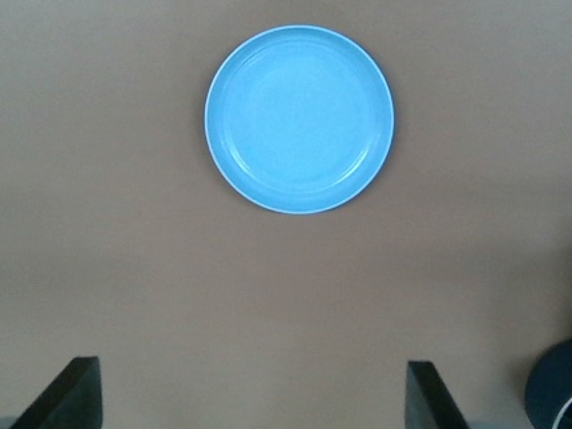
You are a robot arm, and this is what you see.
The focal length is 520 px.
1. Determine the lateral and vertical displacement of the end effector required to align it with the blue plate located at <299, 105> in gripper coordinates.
Go 22 mm to the right and 98 mm up.
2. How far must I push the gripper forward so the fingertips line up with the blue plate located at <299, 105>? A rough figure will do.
Approx. 404 mm.
